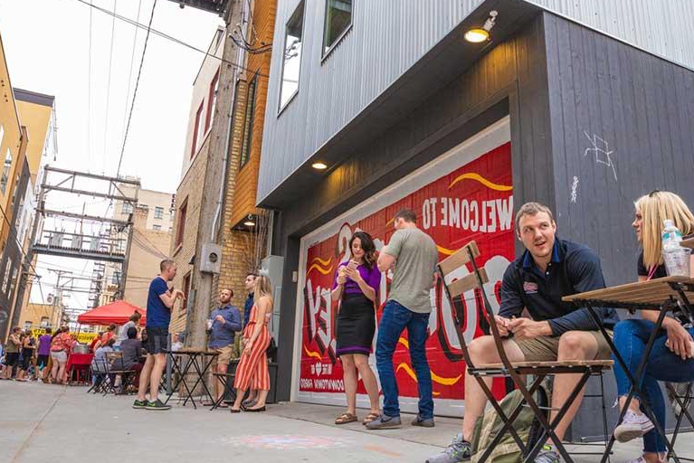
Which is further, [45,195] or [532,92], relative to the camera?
[45,195]

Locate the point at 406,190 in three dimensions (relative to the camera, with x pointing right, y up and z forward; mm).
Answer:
(802, 552, 7520)

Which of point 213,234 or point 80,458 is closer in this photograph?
point 80,458

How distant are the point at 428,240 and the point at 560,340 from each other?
2.40 meters

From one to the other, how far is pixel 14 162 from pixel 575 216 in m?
31.8

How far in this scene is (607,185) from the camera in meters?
4.48

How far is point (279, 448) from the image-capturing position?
3632 millimetres

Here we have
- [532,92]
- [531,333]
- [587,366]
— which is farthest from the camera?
[532,92]

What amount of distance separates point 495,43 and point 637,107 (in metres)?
1.40

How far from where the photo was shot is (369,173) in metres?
7.72

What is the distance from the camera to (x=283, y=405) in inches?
351

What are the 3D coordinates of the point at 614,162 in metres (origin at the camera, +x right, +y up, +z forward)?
(2.22, 0.57, 4.58)

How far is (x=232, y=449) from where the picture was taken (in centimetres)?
353

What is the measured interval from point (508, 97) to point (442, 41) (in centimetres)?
81

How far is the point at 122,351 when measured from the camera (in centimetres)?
1108

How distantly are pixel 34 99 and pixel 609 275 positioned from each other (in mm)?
41066

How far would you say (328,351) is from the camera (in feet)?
29.6

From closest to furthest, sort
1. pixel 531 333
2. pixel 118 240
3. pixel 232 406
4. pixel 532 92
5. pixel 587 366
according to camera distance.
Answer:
pixel 587 366
pixel 531 333
pixel 532 92
pixel 232 406
pixel 118 240

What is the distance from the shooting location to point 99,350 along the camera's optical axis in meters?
13.2

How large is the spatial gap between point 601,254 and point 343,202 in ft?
15.3

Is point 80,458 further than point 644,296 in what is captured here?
Yes

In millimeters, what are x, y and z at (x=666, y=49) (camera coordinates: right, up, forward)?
(3078, 1757, 5280)

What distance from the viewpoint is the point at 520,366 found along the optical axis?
210 cm
